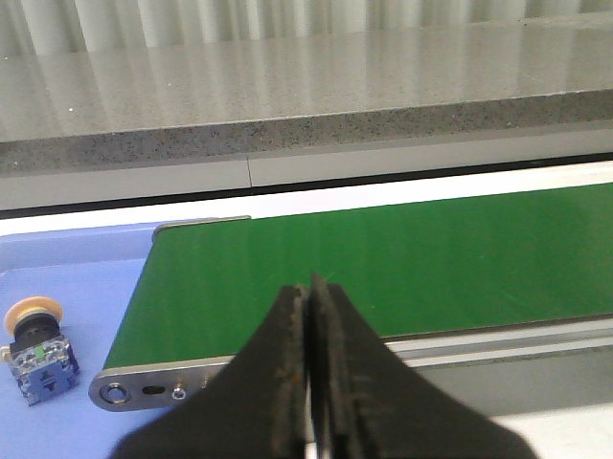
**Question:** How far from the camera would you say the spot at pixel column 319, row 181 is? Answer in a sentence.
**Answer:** The spot at pixel column 319, row 181 has a depth from the camera of 591 millimetres.

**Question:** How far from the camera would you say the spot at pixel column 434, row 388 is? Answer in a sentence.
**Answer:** The range from the camera to the spot at pixel column 434, row 388 is 72 millimetres.

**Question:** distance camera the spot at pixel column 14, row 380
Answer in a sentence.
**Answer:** Measured from the camera, the spot at pixel column 14, row 380 is 345 millimetres away.

